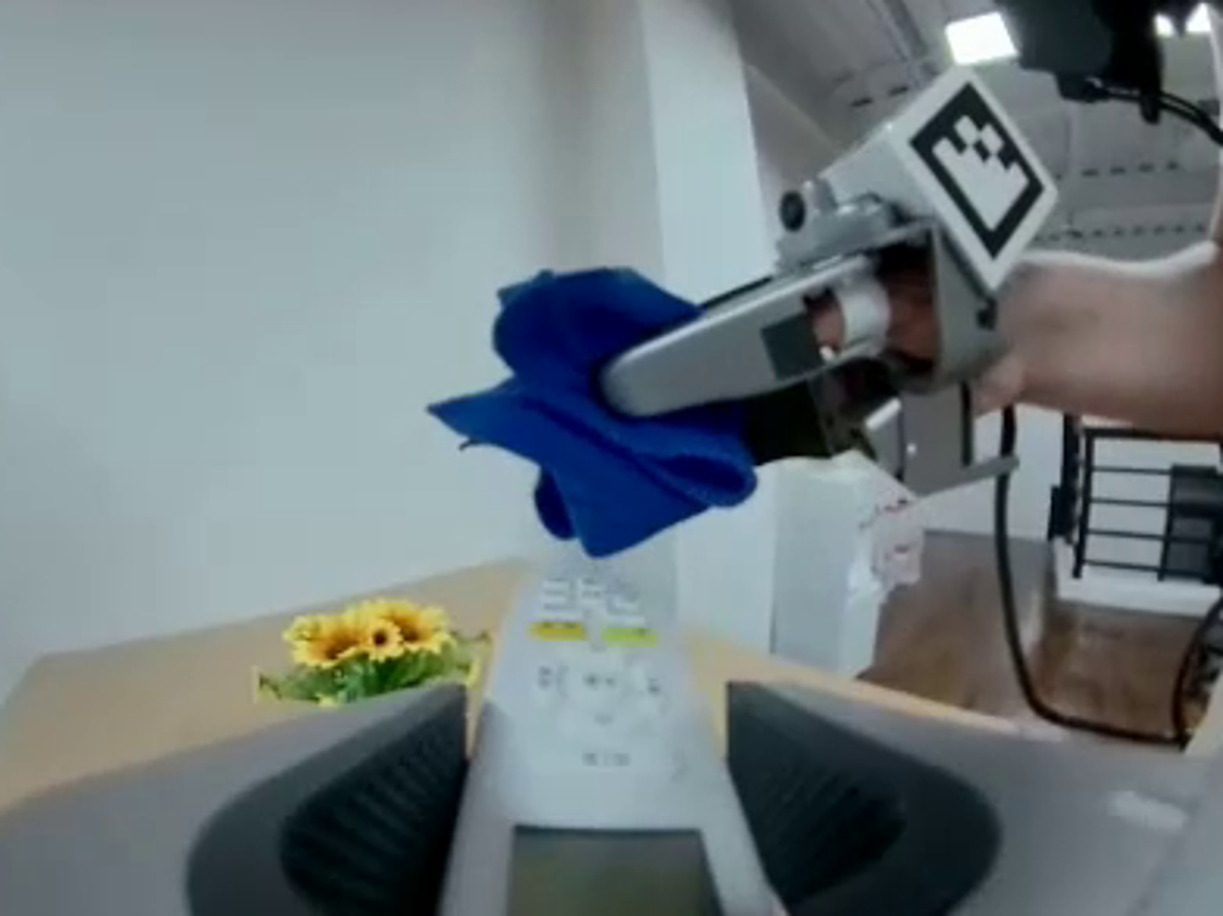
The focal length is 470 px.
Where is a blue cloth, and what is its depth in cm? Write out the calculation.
Pixel: (624, 479)
Edge pixels: (530, 278), (638, 541)
Size in pixels = √((638 - 530)² + (541 - 278)²) = 284 px
True size ≈ 9.7 cm
Depth = focal length · true size / size in pixels = 470 · 9.7 / 284 = 16.1 cm
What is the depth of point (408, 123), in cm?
86.8
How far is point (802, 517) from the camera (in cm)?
150.4
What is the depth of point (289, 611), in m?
0.805
